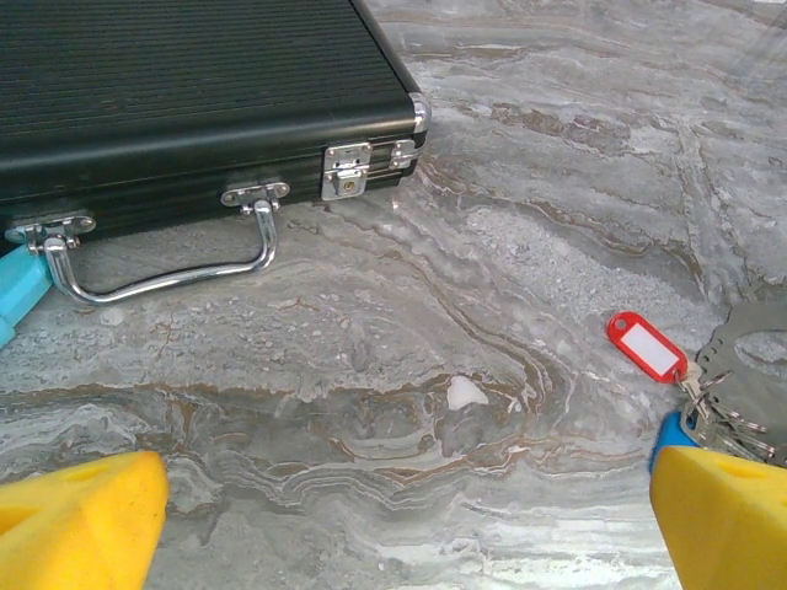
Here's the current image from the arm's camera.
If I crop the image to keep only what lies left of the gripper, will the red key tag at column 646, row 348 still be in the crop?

no

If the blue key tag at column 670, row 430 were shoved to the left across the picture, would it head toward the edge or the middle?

the middle

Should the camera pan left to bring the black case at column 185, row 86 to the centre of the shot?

yes

